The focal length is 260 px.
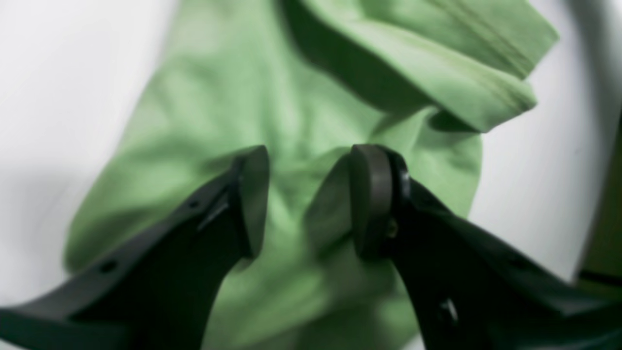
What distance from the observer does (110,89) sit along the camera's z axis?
0.111 meters

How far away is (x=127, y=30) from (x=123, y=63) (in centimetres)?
1.4

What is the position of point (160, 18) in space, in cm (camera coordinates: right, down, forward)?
(-6.8, -7.0, 11.5)

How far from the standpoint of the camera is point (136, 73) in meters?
0.112

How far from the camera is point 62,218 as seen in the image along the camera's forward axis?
4.20 inches

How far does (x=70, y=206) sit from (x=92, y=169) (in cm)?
1.7

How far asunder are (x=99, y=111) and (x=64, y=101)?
1.3cm

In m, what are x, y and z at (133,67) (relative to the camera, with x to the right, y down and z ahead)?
(-0.078, -0.047, 0.112)

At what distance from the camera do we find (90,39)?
0.108m

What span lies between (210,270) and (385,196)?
0.193 feet

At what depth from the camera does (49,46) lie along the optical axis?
104 millimetres

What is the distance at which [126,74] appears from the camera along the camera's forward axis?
0.112 m

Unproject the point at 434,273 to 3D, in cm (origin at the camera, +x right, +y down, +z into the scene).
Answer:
(3.3, 2.7, 7.4)

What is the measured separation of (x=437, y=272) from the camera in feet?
0.239

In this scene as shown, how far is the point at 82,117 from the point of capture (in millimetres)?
109

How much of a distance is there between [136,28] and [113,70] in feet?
0.067

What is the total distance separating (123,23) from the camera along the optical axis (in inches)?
4.39
